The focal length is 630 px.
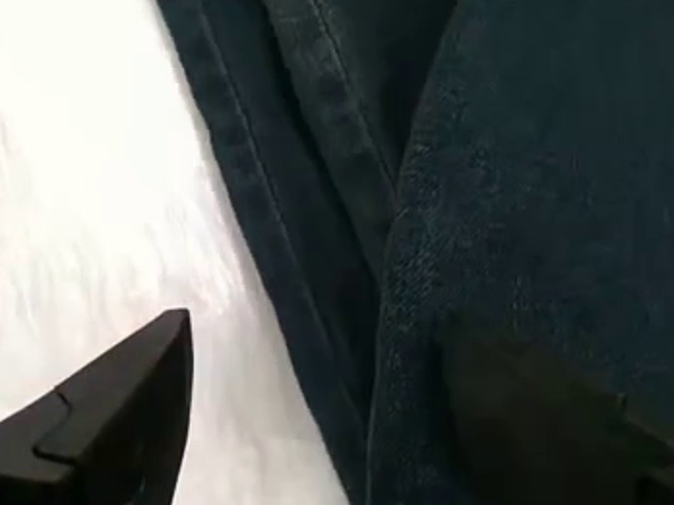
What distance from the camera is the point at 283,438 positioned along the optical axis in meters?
0.226

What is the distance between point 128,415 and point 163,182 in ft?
0.560

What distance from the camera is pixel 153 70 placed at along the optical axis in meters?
0.229

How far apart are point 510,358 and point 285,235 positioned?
0.130 metres

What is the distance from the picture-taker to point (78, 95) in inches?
8.87

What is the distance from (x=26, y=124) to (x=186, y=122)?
0.061 meters

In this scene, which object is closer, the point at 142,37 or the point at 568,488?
the point at 568,488

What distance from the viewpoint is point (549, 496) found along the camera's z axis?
0.258 ft

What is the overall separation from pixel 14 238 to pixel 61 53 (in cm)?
7.3

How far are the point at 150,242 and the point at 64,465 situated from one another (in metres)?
0.177

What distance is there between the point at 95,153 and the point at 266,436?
121mm

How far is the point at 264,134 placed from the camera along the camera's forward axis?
8.22 inches

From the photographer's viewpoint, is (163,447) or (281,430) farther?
(281,430)

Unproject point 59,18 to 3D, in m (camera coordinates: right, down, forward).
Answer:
(-0.106, -0.090, 0.226)

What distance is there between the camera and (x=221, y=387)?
22.5 cm

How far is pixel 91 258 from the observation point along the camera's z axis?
223 mm

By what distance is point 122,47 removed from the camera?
228 mm

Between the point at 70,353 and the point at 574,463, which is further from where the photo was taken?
the point at 70,353

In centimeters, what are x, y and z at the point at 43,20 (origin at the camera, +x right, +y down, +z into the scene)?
(-11.2, -8.9, 22.5)

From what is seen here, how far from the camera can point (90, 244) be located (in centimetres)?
22.3

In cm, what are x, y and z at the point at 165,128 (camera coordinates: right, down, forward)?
(-6.4, -4.7, 22.8)
